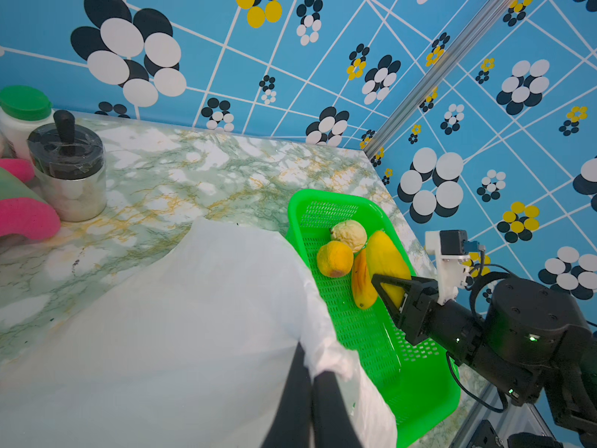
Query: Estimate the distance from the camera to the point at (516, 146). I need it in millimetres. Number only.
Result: 595
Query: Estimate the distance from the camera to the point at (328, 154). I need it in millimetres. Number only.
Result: 759
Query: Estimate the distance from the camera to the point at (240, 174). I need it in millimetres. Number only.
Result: 541
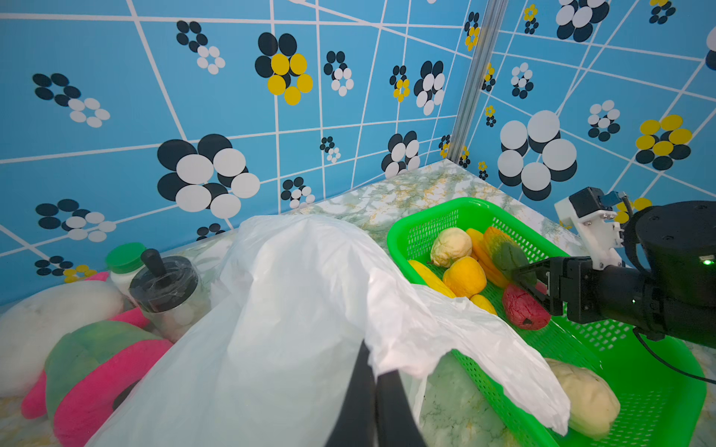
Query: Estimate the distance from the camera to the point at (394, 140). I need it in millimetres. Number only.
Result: 715
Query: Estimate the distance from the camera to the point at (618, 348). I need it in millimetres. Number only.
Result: 362
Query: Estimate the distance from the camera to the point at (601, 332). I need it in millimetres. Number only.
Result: 378
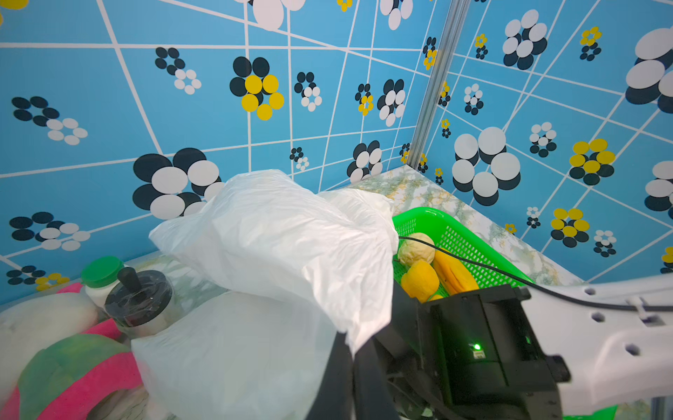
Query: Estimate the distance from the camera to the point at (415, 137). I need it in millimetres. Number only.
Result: 866
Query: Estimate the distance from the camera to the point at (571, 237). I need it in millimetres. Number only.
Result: 608
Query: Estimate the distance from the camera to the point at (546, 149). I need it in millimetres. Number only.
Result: 604
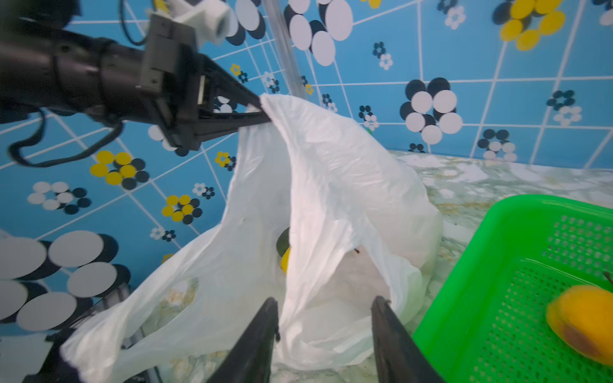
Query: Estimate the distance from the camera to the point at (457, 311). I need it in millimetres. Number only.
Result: 238
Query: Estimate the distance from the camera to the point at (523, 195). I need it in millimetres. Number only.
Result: 307
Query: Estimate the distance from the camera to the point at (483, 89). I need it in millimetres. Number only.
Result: 488
